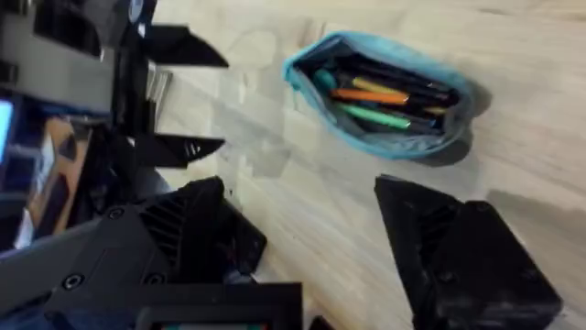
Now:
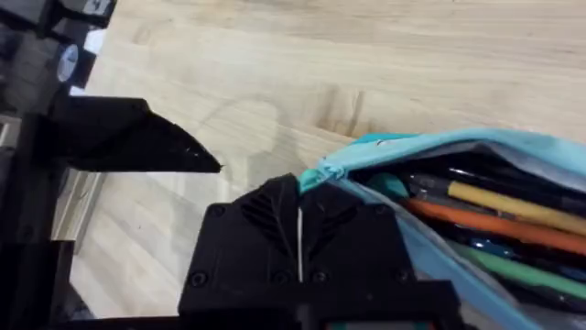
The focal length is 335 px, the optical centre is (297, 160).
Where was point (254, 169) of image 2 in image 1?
[260, 77]
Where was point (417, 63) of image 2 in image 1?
[356, 1]
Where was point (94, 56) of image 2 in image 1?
[155, 1]
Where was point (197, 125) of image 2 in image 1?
[227, 49]
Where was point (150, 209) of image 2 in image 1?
[198, 109]
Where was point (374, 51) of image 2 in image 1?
out of view
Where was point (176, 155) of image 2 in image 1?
[204, 58]
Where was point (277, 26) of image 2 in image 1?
out of view
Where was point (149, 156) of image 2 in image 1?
[190, 58]
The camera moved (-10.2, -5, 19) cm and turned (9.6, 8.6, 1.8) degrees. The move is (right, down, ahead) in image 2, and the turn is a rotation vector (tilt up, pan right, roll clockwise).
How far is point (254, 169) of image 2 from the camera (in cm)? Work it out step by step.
In image 1: (260, 77)
Lens distortion: small
With the camera's turn undone = (260, 77) rotated by (-9.6, -8.6, -1.8) degrees = (208, 135)
Parallax in x = 208 - 254 = -46 px
Pixels from centre = 208 - 297 = -89 px
Depth = (focal length × move right - pixels from centre × move ahead) / parallax = (335 × (-10.2) - (-89) × 19) / (-46) = (-3417 - (-1691)) / (-46) = -1726 / (-46) = 37.5 cm
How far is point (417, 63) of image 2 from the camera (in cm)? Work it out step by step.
In image 1: (356, 1)
Lens distortion: small
With the camera's turn undone = (356, 1) rotated by (-9.6, -8.6, -1.8) degrees = (299, 66)
Parallax in x = 299 - 417 = -118 px
Pixels from centre = 299 - 297 = 2 px
Depth = (focal length × move right - pixels from centre × move ahead) / parallax = (335 × (-10.2) - 2 × 19) / (-118) = (-3417 - 38) / (-118) = -3455 / (-118) = 29.3 cm
